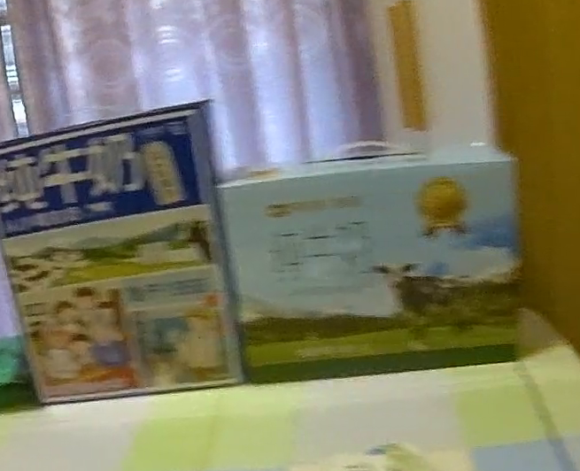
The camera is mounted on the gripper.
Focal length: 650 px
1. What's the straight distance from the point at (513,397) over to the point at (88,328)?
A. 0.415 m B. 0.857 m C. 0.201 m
A
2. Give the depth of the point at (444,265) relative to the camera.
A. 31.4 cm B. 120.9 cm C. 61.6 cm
C
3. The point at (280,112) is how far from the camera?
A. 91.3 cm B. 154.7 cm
B
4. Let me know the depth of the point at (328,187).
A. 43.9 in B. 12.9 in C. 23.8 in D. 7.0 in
C
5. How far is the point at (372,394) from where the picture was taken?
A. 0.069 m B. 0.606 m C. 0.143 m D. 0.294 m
B
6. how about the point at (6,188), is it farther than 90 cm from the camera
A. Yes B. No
B
